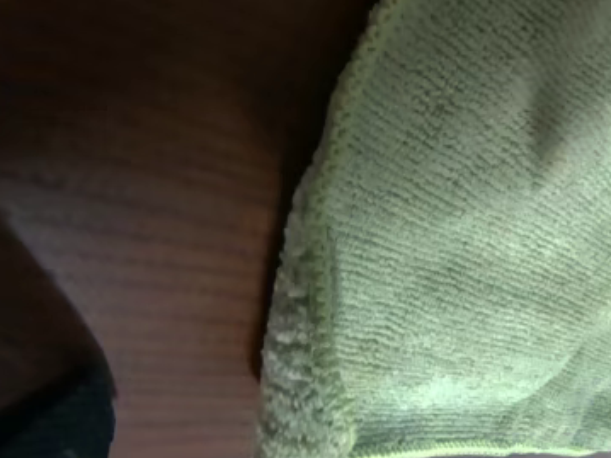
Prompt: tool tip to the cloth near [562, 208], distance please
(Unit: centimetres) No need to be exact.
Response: around 8 cm

